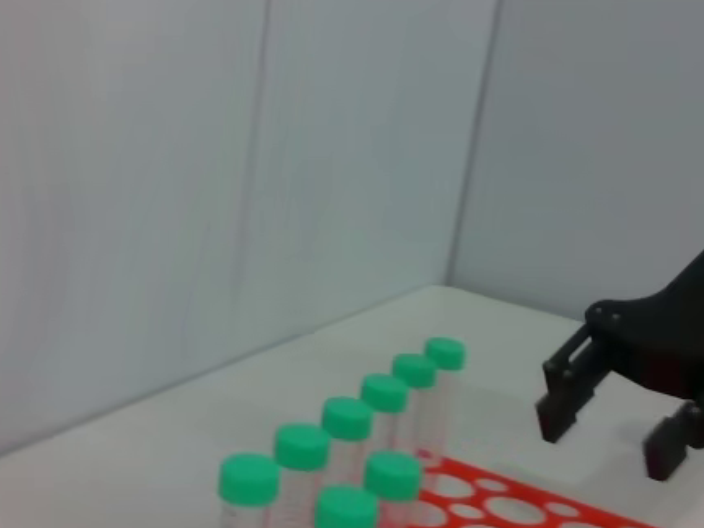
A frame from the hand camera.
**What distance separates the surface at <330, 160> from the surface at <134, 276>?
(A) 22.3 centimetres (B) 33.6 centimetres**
A

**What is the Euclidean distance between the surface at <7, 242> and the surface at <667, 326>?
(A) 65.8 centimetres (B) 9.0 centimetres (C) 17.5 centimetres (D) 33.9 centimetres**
D

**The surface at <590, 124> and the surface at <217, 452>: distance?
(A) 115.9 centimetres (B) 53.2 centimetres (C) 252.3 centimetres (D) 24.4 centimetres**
B

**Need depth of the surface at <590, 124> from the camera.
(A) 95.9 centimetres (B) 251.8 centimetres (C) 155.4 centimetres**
A

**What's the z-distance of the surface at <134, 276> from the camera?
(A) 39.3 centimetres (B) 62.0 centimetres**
B

